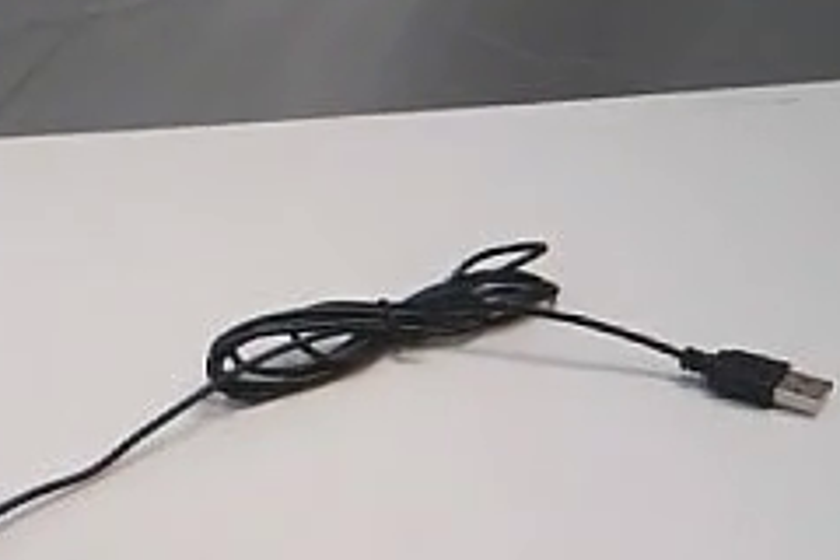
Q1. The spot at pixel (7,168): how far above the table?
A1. About 0 cm.

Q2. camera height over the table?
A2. About 26 cm.

